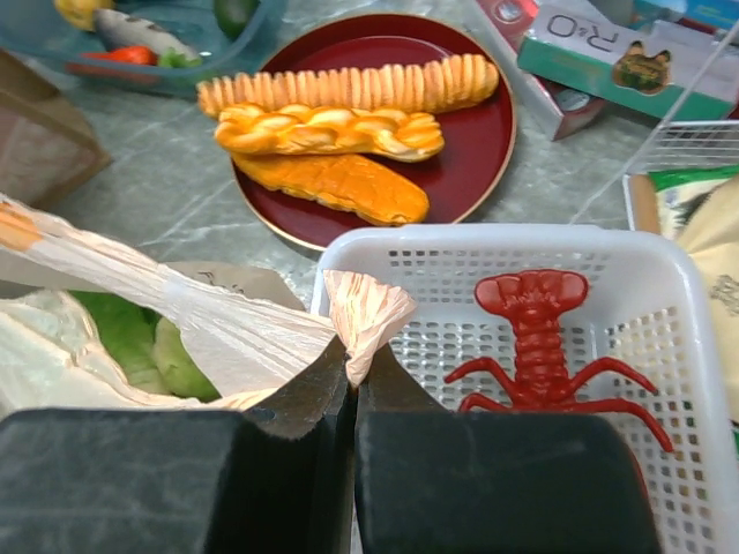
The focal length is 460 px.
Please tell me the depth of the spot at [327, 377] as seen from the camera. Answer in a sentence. The distance between the lens and the spot at [327, 377] is 9.5 centimeters.
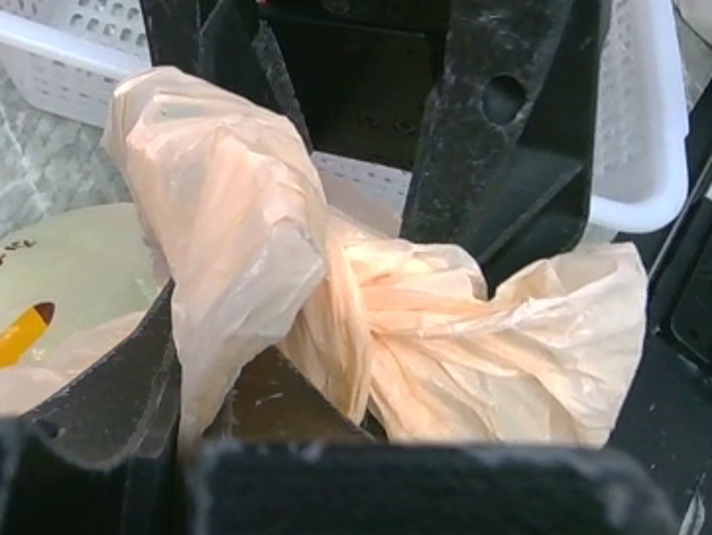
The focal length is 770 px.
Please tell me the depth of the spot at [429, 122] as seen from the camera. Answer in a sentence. The distance between the lens and the spot at [429, 122] is 14.1 centimeters.
